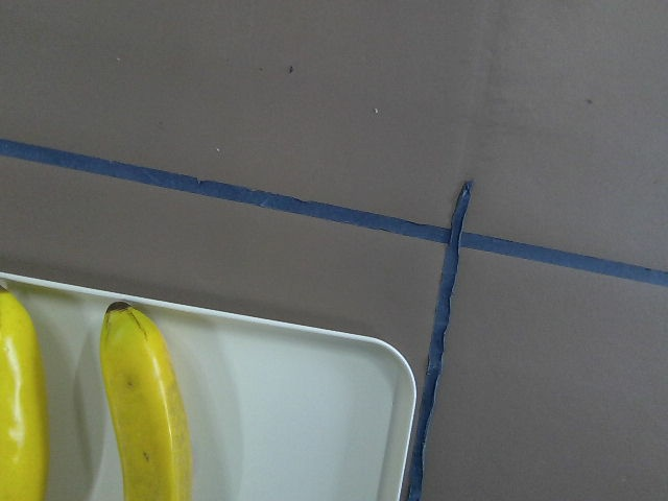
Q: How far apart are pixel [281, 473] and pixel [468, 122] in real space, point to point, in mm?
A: That's roughly 254 millimeters.
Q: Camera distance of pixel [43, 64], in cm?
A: Close to 30 centimeters.
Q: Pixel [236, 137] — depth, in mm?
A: Depth: 307 millimeters.
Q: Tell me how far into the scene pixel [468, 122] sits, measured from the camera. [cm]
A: That's 32 centimeters.
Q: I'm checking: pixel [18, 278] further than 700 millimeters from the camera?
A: no
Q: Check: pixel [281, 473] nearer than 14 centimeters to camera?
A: no
